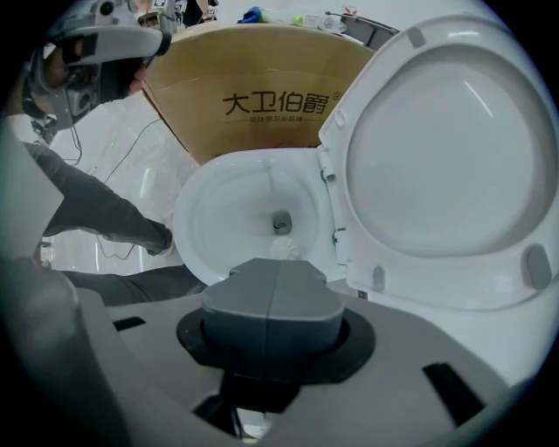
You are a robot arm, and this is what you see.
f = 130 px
[INFO] pixel (223, 108) depth estimate (meters): 0.335
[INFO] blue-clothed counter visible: no
